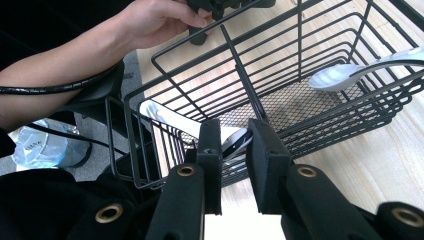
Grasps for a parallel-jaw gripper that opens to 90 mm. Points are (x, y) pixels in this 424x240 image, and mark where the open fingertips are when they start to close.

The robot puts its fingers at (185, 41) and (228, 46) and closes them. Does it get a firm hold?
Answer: No

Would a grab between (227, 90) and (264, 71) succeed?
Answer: Yes

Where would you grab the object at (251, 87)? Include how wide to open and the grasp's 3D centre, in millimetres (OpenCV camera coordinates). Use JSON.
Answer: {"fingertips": [[232, 95], [265, 78]], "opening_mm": 28, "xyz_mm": [28, -25, 169]}

